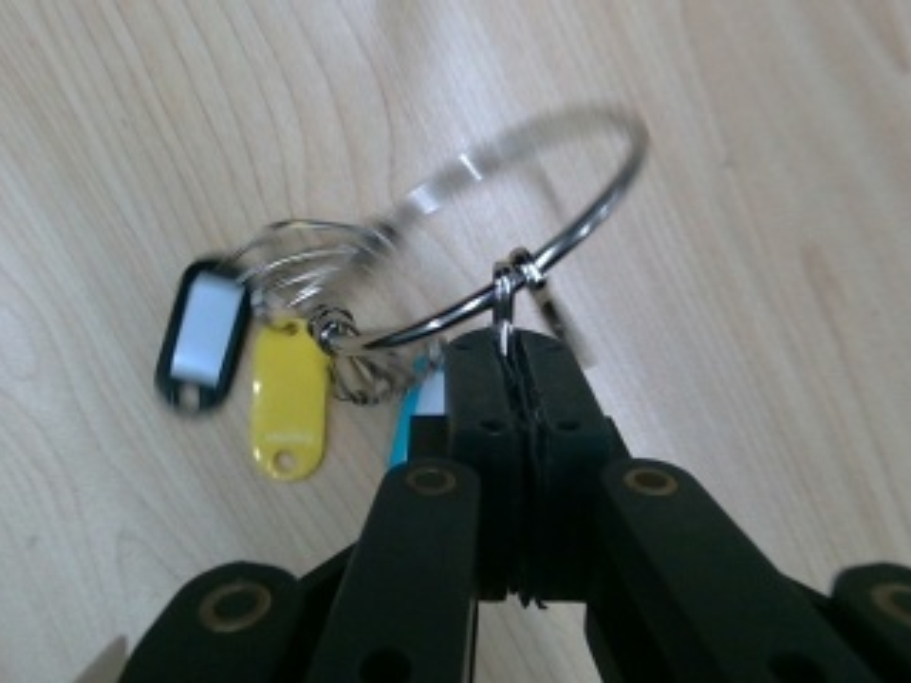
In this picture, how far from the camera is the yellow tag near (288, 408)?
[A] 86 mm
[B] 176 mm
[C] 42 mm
[B]
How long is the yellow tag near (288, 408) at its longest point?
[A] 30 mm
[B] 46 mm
[B]
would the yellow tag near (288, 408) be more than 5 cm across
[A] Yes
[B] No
[B]
